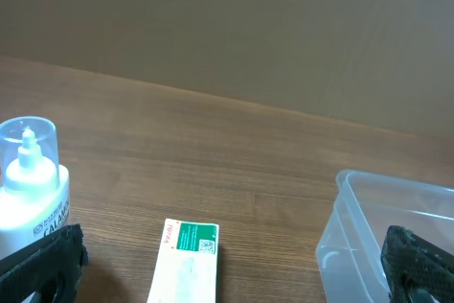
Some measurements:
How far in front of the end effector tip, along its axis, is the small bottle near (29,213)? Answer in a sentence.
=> The small bottle is 2.9 inches ahead.
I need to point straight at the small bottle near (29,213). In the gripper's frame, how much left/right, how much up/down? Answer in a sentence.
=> Shift 4.8 inches to the left and 2.1 inches down.
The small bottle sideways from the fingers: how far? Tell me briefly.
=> From here, 4.8 inches to the left.
